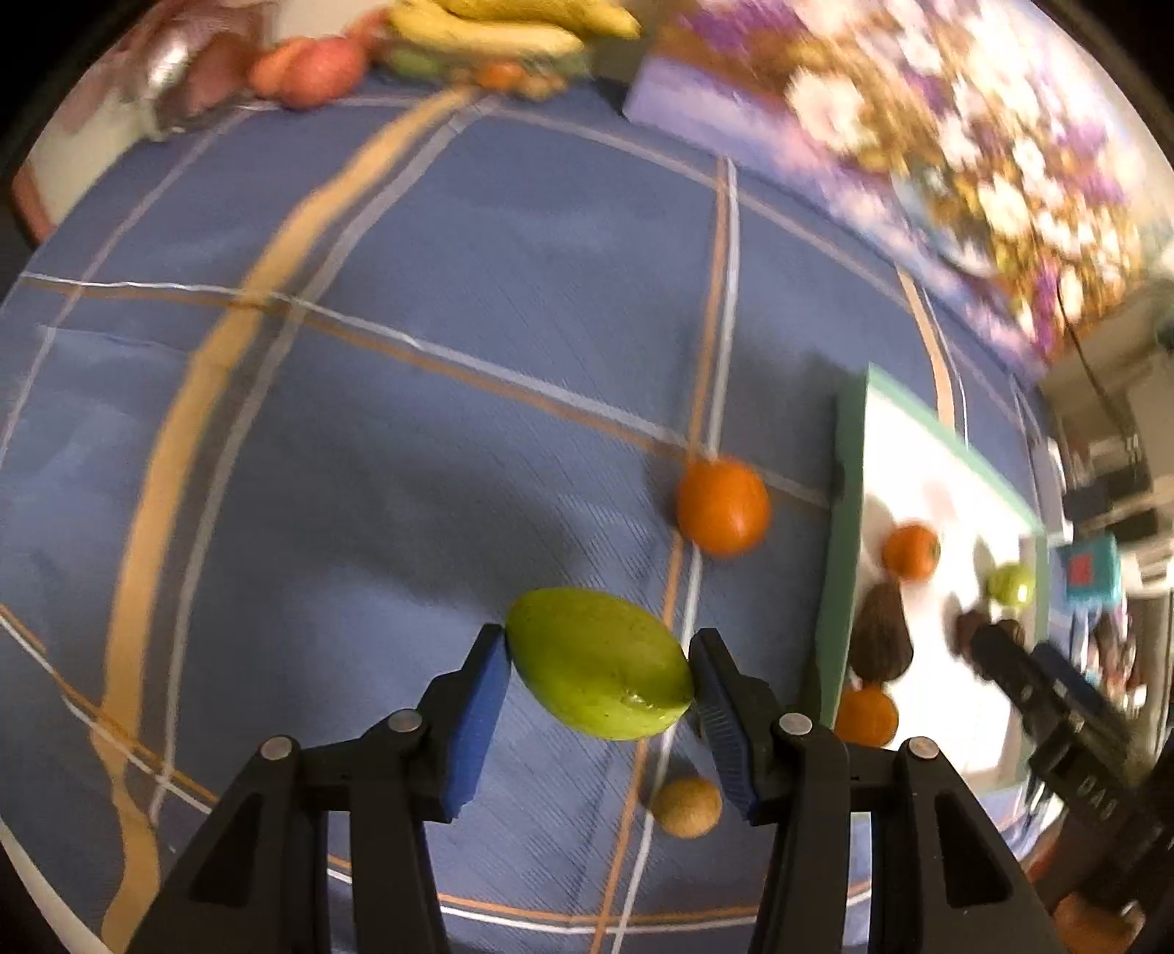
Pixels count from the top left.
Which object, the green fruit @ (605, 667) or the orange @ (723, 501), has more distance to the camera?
The orange
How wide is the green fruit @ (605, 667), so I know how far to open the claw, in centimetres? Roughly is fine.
3cm
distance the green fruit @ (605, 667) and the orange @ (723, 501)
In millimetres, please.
85mm
